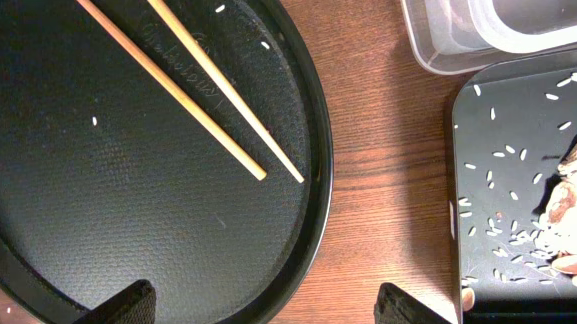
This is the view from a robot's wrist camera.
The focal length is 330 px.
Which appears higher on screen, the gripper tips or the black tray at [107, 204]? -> the black tray at [107, 204]
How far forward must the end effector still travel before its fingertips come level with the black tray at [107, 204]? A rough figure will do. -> around 18 cm
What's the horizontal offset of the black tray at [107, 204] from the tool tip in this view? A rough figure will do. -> left by 14 cm
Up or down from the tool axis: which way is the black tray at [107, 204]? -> down
